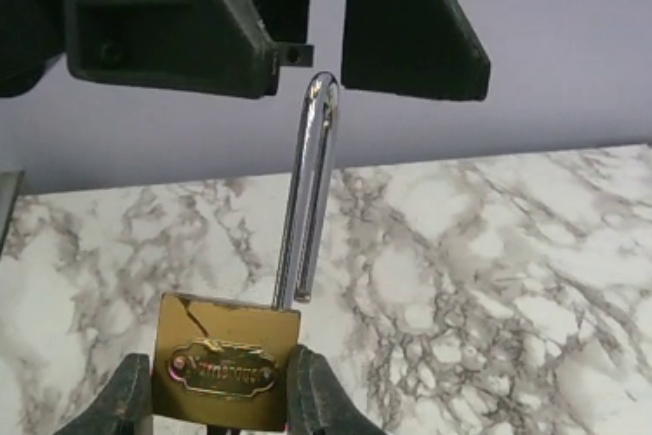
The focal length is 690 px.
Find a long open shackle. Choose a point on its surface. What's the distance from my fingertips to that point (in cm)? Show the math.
Where the fingertips would meet: at (227, 364), depth ≈ 14.9 cm
Long open shackle: at (306, 190), depth ≈ 14.7 cm
Ahead = object depth - fingertip depth = 14.7 - 14.9 = -0.2 cm
Right of the fingertips ≈ 1.7 cm
Down from the fingertips ≈ -3.7 cm
Straight-line distance = sqrt(ahead^2 + right^2 + down^2) = sqrt((-0.2)^2 + 1.7^2 + (-3.7)^2) = 4.1 cm
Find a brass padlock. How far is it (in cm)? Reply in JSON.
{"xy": [226, 364], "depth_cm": 13.5}
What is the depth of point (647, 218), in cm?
65.7
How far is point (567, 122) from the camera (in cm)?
78.1
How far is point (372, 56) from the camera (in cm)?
24.6
